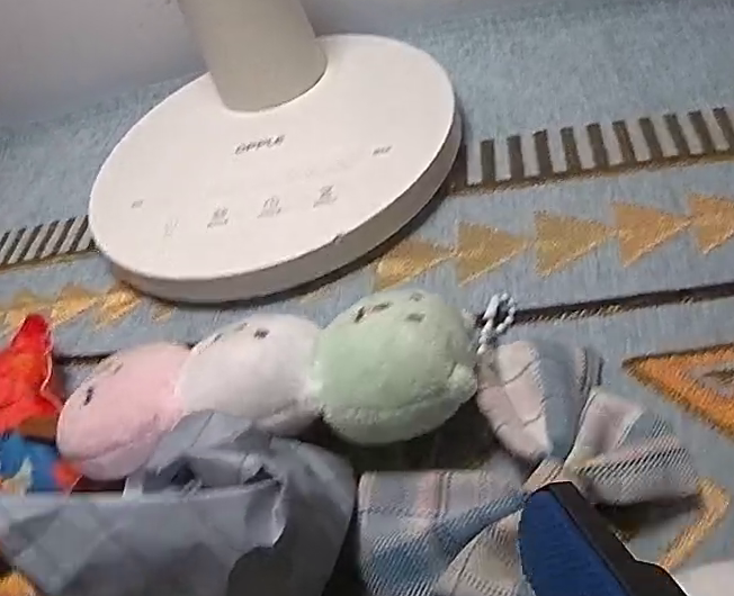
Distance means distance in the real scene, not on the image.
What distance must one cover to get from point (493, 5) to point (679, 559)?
10.09 inches

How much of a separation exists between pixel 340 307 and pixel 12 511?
0.125 m

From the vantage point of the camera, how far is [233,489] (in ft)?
0.368

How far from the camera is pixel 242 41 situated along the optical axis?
25.6cm

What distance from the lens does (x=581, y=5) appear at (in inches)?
11.54

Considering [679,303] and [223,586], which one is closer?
[223,586]

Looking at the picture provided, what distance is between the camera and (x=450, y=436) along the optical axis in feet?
0.547

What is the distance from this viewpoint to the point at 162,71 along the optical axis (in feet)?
1.129

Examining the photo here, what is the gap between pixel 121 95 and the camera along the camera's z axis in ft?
1.161

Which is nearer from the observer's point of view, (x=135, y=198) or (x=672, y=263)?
(x=672, y=263)

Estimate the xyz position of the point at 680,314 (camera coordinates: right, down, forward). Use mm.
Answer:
(88, 5, 180)

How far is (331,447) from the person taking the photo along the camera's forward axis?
175 millimetres

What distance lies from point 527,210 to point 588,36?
0.114 m

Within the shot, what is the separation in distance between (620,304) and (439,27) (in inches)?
7.07

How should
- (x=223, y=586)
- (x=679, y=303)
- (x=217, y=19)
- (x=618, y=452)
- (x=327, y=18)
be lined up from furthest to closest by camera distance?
(x=327, y=18) > (x=217, y=19) > (x=679, y=303) > (x=618, y=452) > (x=223, y=586)

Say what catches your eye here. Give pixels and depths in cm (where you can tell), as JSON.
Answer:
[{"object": "grey crumpled paper", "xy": [204, 542], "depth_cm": 10.8}, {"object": "plaid cloth bow", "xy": [508, 508]}, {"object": "red snack wrapper", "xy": [1, 407], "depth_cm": 18.8}]

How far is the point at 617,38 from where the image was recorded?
0.901 feet

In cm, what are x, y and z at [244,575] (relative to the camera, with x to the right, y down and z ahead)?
(-2.0, 4.8, 11.1)
